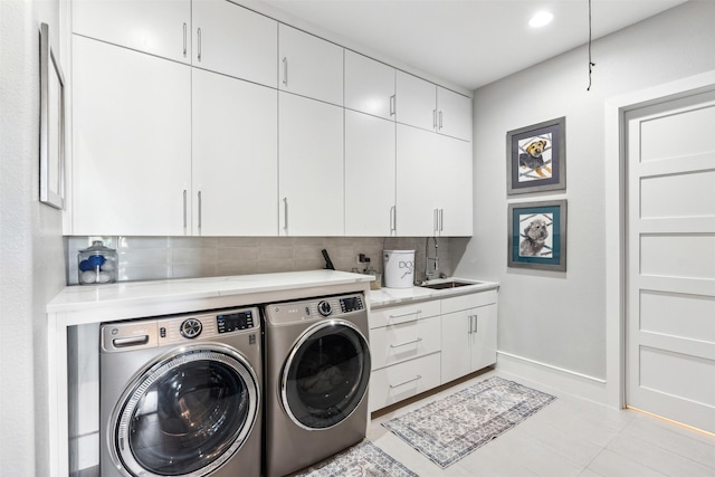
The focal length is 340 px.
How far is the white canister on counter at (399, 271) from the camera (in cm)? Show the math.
Edge pixels: (399, 250), (399, 288)
Physical size ≈ 31.7 cm
Apparent size = 288 − 250 = 38 px
Distance from the camera = focal length × physical size / apparent size = 340 × 31.7 / 38 = 283.6 cm
